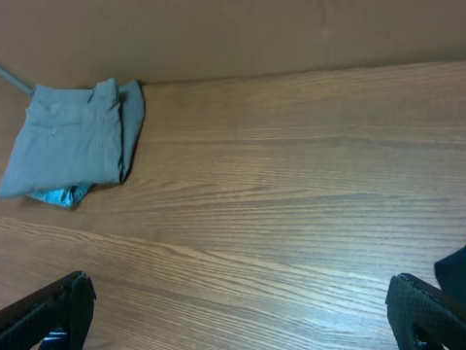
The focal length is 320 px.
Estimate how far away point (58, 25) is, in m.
0.642
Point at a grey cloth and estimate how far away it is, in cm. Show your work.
Pixel: (78, 139)
Opposite edges: (15, 142), (137, 130)
Size in pixels = √((137 − 15)² + (142 − 130)²) = 123 px
Actual size ≈ 26.9 cm
Distance = focal length × actual size / size in pixels = 320 × 26.9 / 123 = 70.0 cm
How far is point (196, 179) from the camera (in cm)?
59.0
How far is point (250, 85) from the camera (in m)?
0.660
